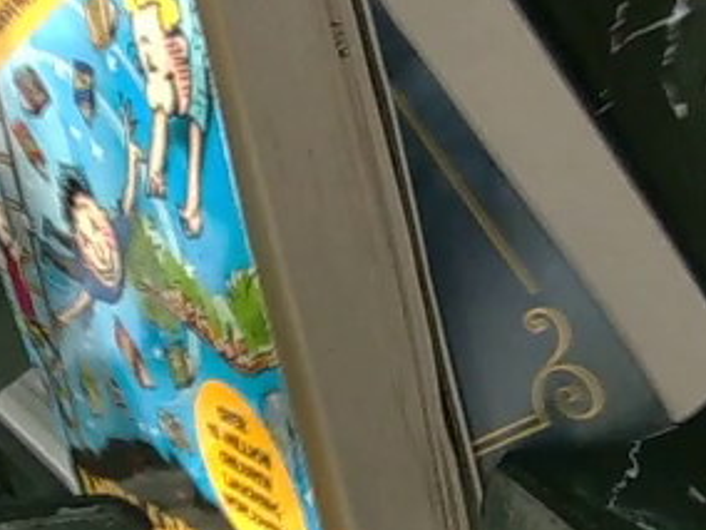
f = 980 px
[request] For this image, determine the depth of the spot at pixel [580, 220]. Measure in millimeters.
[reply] 153mm
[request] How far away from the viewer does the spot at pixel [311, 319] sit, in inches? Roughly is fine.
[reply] 5in
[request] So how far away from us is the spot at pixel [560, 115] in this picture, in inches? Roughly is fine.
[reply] 6in
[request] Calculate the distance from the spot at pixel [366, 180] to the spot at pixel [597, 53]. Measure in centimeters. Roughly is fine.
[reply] 4cm
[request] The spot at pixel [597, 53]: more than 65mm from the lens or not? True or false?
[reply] true
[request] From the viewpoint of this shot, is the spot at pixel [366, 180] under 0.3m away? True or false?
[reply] true
